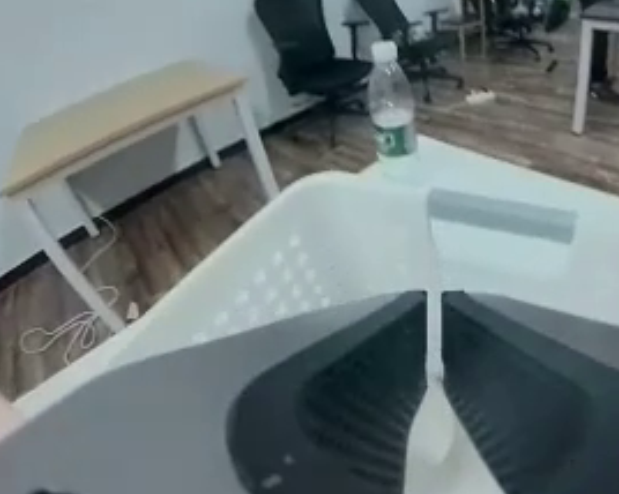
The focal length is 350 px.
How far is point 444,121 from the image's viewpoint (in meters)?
2.208

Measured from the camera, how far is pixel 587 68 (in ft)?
4.309

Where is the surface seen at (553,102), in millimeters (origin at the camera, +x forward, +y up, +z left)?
(1983, 989, -1771)

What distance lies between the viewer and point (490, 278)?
384mm

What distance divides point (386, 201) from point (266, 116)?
2.573 metres

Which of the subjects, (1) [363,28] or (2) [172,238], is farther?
(1) [363,28]

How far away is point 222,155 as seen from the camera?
2.521m

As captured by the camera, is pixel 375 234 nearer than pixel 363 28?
Yes

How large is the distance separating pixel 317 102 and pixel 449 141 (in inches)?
47.94

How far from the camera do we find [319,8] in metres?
2.140

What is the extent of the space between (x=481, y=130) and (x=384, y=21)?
121.8cm

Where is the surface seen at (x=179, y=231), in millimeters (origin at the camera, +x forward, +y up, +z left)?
(2047, 60, 722)

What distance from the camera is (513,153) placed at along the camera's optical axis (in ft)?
5.678

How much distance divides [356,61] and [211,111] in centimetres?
106.7

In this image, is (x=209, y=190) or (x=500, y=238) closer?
(x=500, y=238)

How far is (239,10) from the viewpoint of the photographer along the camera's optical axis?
204.9cm

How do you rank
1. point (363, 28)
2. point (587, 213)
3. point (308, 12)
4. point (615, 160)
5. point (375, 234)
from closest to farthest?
1. point (375, 234)
2. point (587, 213)
3. point (615, 160)
4. point (308, 12)
5. point (363, 28)

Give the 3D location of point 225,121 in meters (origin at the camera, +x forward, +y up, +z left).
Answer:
(2.421, 0.838, 0.622)

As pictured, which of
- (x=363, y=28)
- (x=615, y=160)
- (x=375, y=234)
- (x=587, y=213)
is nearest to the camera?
(x=375, y=234)

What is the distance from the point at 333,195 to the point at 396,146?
29.0 centimetres

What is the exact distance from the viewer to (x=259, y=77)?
2.383 meters

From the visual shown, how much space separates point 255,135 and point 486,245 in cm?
132.7

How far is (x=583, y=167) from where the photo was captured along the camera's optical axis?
57.38 inches
